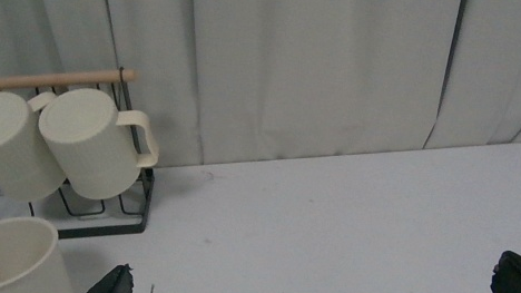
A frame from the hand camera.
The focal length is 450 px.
Q1. How far left or right, up or down, and forward or back must the fingertips move to reach the cup seen at column 5, row 290? Round it. Answer in a sentence.
A1. To touch the cup seen at column 5, row 290, the robot must shift its gripper 20 centimeters left, 18 centimeters down and 16 centimeters forward.

